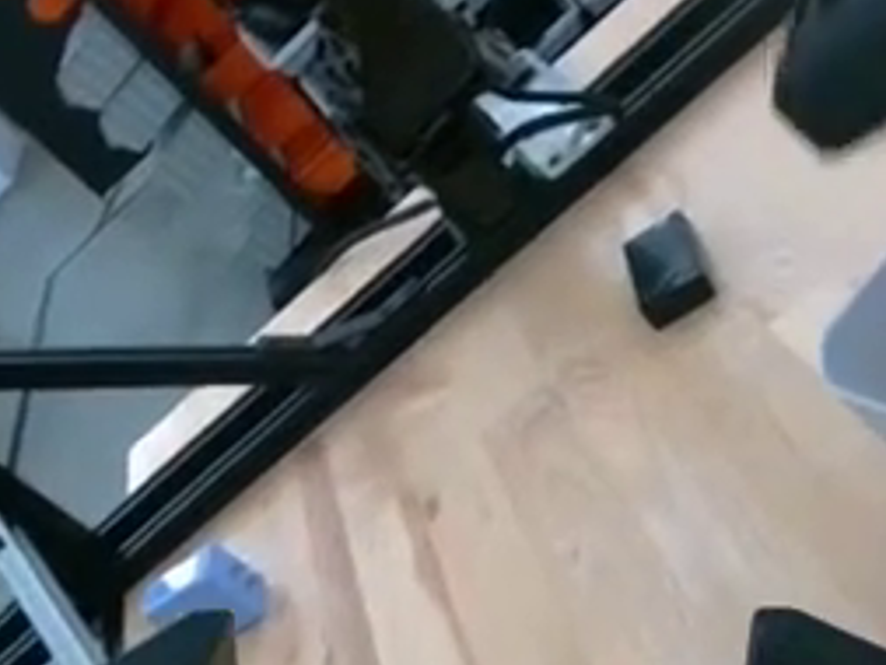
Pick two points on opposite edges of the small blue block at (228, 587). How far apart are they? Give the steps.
Actual span ≈ 6.4 cm
Endpoints: (157, 579), (268, 593)
Apparent span = √((268 − 157)² + (593 − 579)²) = 112 px
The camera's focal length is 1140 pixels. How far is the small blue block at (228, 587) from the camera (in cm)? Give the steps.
Distance from the camera = focal length × actual span / apparent span = 1140 × 6.4 / 112 = 65.1 cm
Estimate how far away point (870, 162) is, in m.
0.520
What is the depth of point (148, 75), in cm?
275.1
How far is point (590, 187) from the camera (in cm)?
68.2
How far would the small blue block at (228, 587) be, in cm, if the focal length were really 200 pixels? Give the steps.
Distance from the camera = focal length × actual span / apparent span = 200 × 6.4 / 112 = 11.4 cm
